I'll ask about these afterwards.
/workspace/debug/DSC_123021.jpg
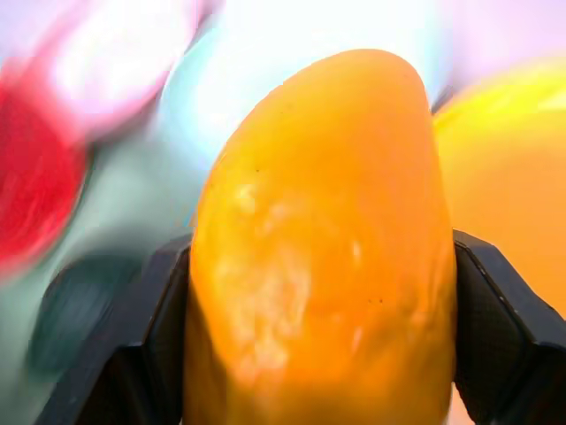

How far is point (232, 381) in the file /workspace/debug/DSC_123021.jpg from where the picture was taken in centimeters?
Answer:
I'd estimate 6.1 centimeters.
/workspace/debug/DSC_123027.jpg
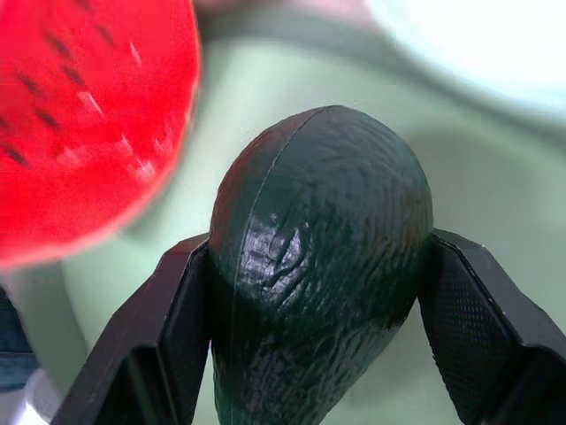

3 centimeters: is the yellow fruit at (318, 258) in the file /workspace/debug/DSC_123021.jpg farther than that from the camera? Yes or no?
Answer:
yes
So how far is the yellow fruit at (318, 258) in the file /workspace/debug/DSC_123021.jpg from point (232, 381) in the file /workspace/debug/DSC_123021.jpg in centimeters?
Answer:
Straight line: 2.6 centimeters.
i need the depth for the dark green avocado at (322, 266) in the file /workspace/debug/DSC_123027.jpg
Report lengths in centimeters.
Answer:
The dark green avocado at (322, 266) in the file /workspace/debug/DSC_123027.jpg sits about 6.5 centimeters away.
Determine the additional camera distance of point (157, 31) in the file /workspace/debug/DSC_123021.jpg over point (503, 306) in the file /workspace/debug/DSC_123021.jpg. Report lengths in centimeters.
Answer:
by 24.9 centimeters
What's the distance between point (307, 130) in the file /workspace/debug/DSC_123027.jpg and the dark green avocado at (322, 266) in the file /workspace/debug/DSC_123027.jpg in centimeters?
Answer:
They're about 2.9 centimeters apart.
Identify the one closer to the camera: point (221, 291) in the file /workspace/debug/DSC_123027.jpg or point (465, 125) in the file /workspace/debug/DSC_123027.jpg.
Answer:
Closer: point (221, 291) in the file /workspace/debug/DSC_123027.jpg
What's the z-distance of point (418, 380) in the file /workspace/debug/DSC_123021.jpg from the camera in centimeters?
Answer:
Roughly 6.2 centimeters from the viewpoint.
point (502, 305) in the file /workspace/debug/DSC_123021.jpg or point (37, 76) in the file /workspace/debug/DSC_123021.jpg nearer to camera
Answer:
It's point (502, 305) in the file /workspace/debug/DSC_123021.jpg.
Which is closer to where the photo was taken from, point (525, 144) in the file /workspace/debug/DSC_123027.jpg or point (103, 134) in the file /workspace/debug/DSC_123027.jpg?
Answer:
Point (525, 144) in the file /workspace/debug/DSC_123027.jpg is closest.
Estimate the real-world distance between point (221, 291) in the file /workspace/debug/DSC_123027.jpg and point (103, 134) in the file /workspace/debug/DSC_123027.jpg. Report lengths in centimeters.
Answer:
Looks like 10.4 centimeters.
